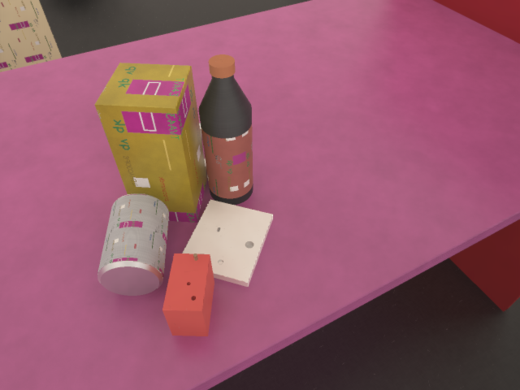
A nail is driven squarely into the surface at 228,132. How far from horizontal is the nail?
0 deg

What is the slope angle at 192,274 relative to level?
0 deg

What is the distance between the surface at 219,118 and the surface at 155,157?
9 centimetres

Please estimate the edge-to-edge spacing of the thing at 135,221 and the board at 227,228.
2 centimetres

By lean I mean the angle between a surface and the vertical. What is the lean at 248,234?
90 deg

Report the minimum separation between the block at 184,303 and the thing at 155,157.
9 centimetres

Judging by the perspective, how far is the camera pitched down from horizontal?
48 deg

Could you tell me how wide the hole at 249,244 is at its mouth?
1 centimetre

